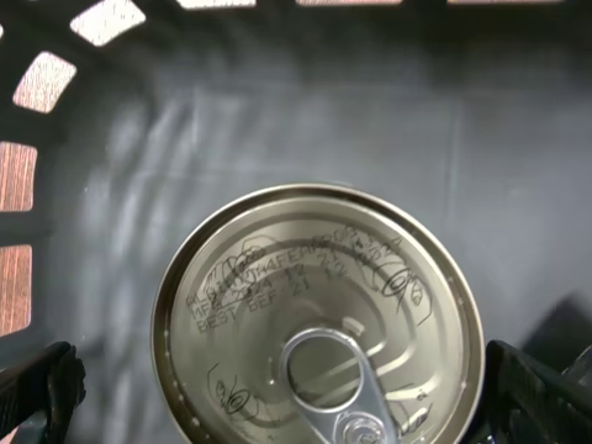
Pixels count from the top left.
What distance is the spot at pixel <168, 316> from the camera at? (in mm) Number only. 97
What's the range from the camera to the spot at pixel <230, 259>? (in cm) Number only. 9.5
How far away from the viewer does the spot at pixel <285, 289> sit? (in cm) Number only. 9.4
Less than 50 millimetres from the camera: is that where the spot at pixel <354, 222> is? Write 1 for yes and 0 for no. 0
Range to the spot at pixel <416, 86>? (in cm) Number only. 11.6
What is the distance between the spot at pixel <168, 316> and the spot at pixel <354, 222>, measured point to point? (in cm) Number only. 5.1
